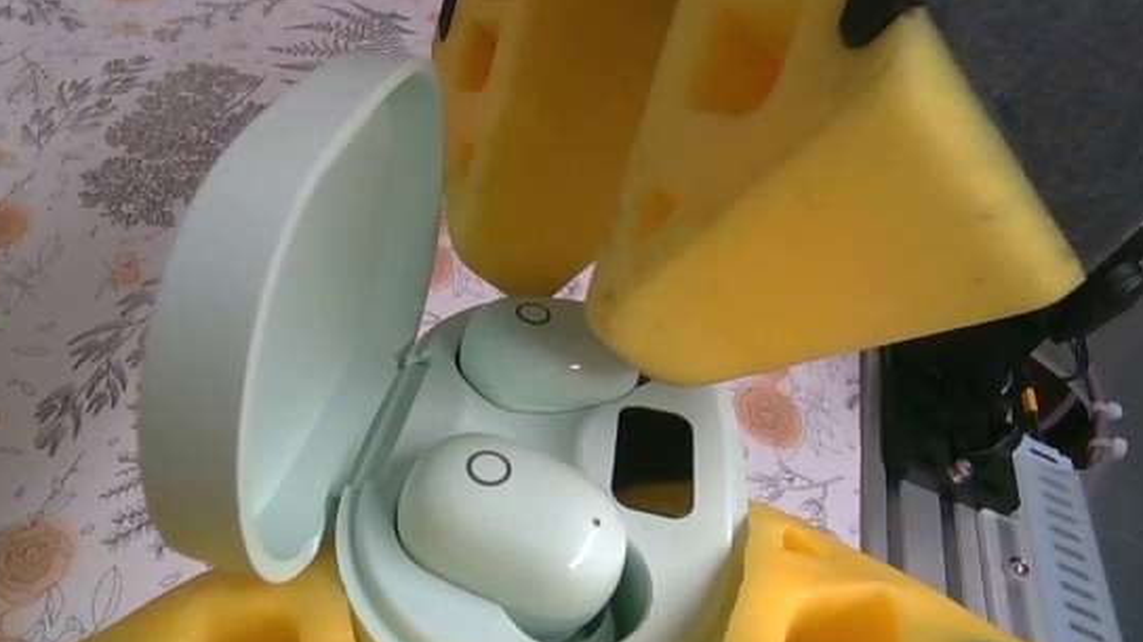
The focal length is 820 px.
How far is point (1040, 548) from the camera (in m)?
0.41
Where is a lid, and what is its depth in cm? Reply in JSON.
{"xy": [224, 434], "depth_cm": 5.5}
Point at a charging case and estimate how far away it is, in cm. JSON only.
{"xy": [293, 398], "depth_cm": 7.7}
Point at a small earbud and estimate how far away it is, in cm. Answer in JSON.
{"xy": [499, 518], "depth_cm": 7.1}
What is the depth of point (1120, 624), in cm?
39.5
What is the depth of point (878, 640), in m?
0.07
